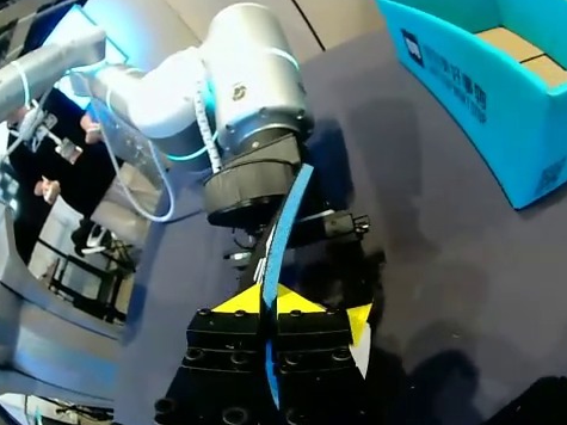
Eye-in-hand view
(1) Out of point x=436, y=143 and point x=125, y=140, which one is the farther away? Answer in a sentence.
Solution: My answer is point x=125, y=140.
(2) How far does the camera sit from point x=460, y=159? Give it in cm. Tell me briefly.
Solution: 23.8 centimeters from the camera.
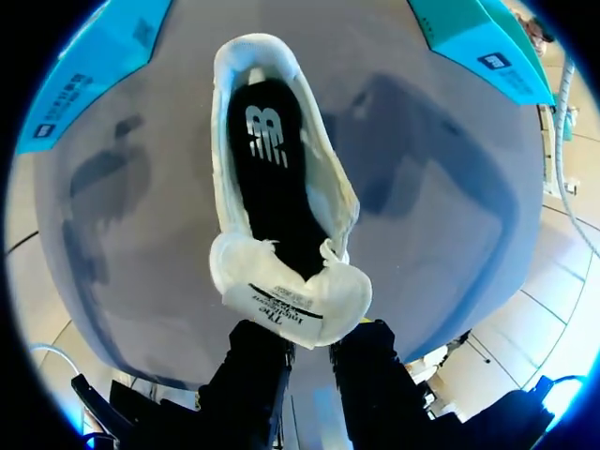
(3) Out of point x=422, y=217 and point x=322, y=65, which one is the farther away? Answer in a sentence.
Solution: My answer is point x=422, y=217.
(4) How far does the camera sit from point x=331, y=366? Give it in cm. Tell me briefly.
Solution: 30.8 centimeters from the camera.
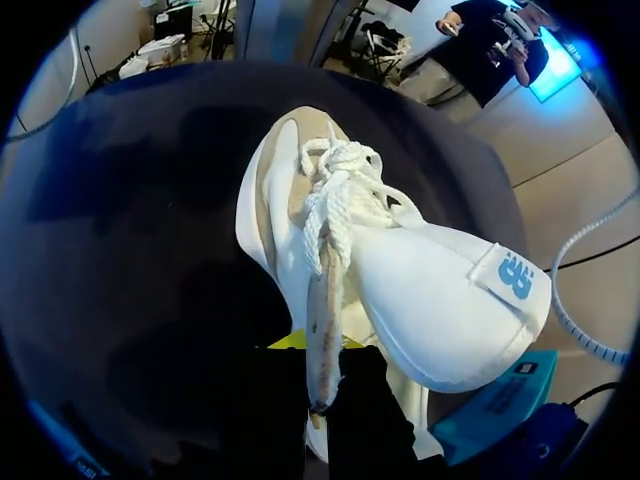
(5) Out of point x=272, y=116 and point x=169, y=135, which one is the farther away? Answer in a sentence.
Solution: My answer is point x=272, y=116.
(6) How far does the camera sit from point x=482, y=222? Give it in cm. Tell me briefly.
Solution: 33.5 centimeters from the camera.
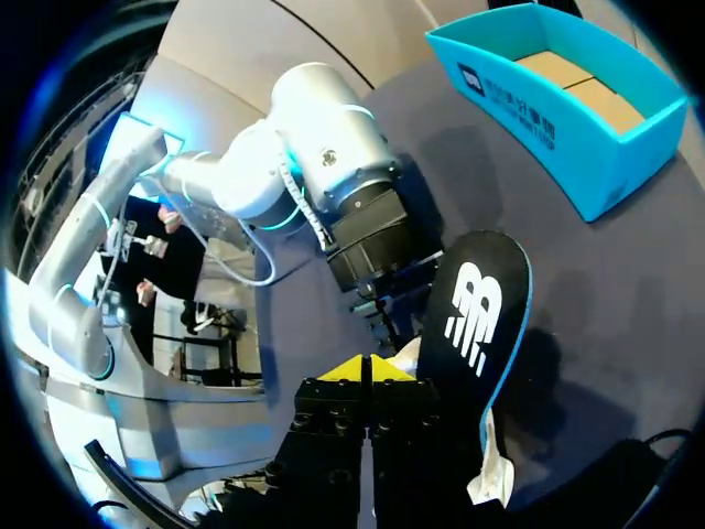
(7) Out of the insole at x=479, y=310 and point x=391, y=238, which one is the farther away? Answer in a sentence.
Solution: My answer is point x=391, y=238.
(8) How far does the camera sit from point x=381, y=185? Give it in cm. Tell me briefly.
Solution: 20.0 centimeters from the camera.
